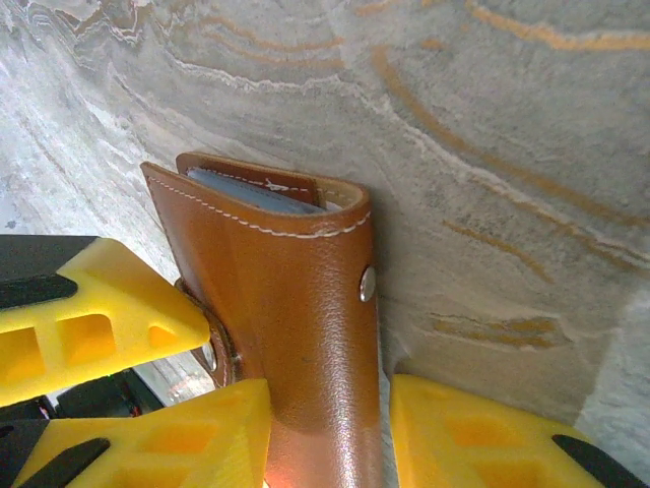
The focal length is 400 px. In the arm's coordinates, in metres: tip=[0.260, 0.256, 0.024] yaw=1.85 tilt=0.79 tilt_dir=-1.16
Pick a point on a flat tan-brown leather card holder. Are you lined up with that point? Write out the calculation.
Flat tan-brown leather card holder: at (295, 295)
Spot straight below the gripper: (330, 394)
Offset right in the picture ≈ 0.000 m
Offset up in the picture ≈ 0.034 m
Picture right, in the arm's axes = (cos(yaw), sin(yaw)) = (cos(1.85), sin(1.85)) = (-0.276, 0.961)
Picture up, in the arm's axes = (-sin(yaw), cos(yaw)) = (-0.961, -0.276)
Move = offset right * picture right + offset up * picture up = 0.000 * (-0.276, 0.961) + 0.034 * (-0.961, -0.276) = (-0.033, -0.009) m
Target = tip + move = (0.260, 0.256) + (-0.033, -0.009) = (0.227, 0.247) m
Length of the move = sqrt((-0.033)^2 + (-0.009)^2) = 0.034 m
Lined up (within 0.02 m)? 0.034 >= 0.02, so no
